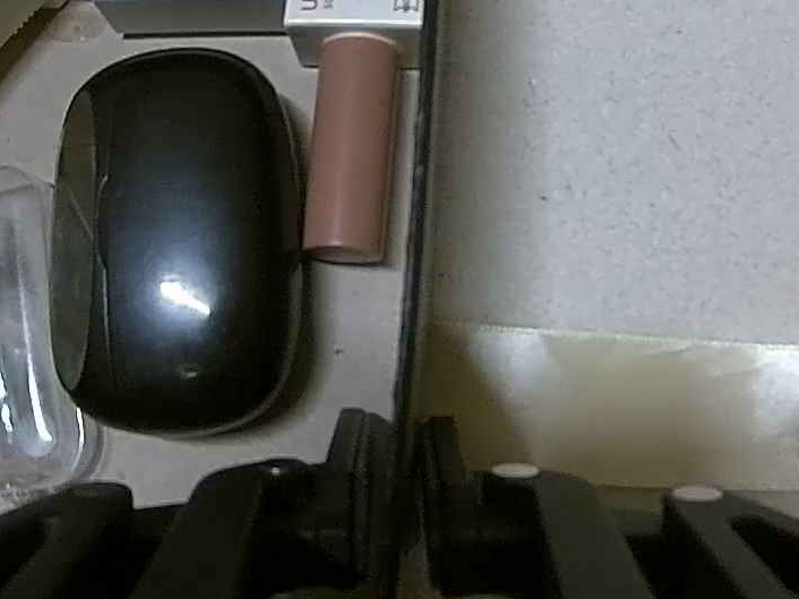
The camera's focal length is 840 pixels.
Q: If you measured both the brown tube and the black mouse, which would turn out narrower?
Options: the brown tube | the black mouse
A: the brown tube
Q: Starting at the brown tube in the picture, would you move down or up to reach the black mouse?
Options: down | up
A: down
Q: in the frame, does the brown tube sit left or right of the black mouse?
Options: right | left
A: right
